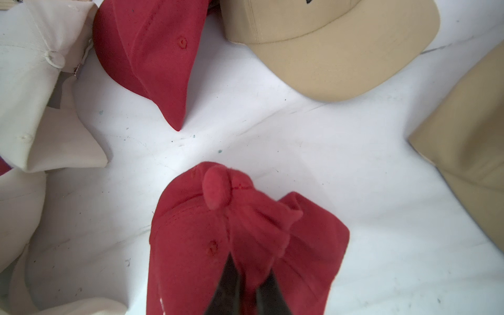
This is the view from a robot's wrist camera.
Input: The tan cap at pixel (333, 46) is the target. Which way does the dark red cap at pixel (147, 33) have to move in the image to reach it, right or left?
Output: right
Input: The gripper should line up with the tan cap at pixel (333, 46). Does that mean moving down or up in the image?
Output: up
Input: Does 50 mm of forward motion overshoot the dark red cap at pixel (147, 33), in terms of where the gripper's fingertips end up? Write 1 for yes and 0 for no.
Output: 0
